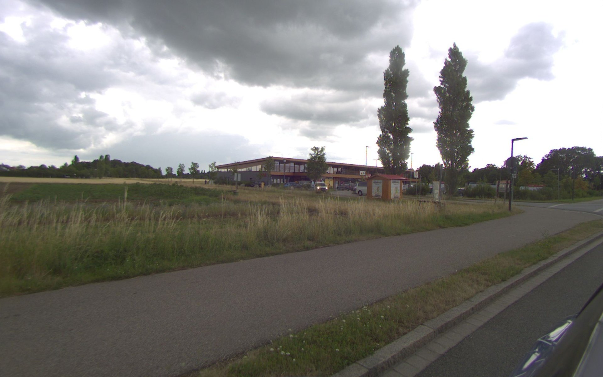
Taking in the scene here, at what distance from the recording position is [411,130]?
37.1 meters

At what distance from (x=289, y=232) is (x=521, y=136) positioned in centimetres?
1623

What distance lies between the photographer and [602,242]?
8420 millimetres

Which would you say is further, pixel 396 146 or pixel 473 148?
pixel 396 146

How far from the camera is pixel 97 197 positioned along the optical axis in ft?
90.2

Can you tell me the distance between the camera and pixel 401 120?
119 feet

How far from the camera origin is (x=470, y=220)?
510 inches

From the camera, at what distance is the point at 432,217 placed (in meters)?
11.8

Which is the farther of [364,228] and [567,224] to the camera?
[567,224]

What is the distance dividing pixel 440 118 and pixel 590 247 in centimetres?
2674

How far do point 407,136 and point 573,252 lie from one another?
31.0 m

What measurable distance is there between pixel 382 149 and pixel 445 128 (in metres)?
8.09

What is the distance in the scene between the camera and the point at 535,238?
8060 mm

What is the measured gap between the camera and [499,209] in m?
18.0

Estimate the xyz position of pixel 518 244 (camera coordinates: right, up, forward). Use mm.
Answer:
(5397, -1407, 7614)

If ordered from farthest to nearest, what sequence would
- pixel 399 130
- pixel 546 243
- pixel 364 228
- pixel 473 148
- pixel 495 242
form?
pixel 399 130
pixel 473 148
pixel 364 228
pixel 495 242
pixel 546 243

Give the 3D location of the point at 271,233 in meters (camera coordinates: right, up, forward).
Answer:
(-0.65, -1.14, 7.65)

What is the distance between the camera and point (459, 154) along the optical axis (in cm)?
3043

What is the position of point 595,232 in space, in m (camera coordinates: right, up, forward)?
(9.16, -1.40, 9.59)

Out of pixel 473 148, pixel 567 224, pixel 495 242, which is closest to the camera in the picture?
pixel 495 242

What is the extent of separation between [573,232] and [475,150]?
24.0 m

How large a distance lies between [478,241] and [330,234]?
384 centimetres

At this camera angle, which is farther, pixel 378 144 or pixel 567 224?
pixel 378 144
